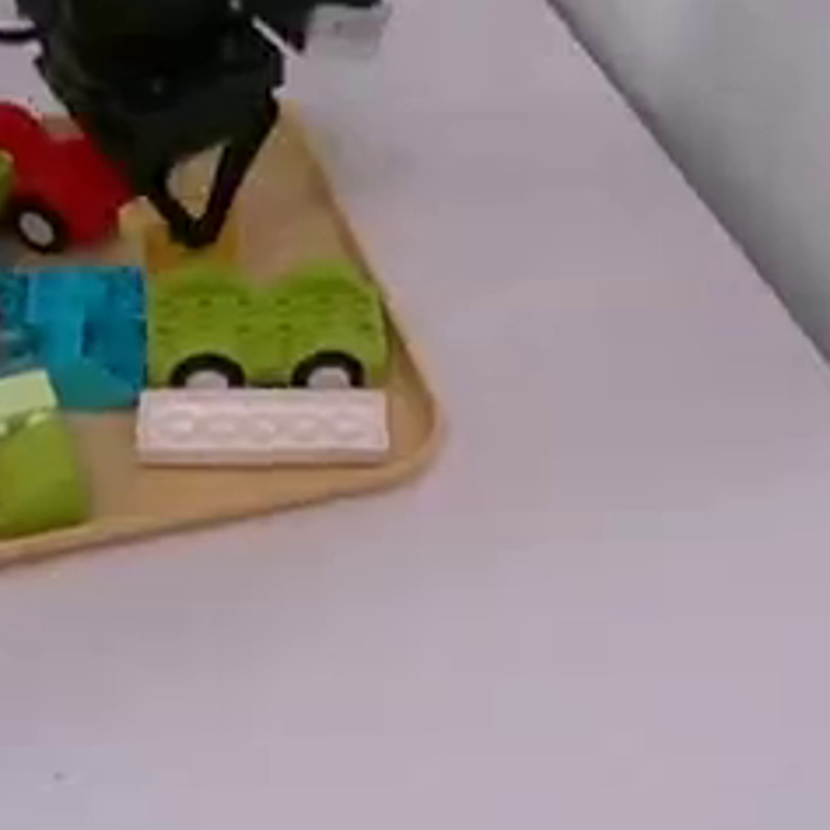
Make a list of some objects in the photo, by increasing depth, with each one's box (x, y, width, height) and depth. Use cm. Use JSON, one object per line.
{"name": "white toy brick", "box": [137, 389, 252, 77], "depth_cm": 52.5}
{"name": "green toy block", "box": [266, 259, 123, 130], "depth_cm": 55.5}

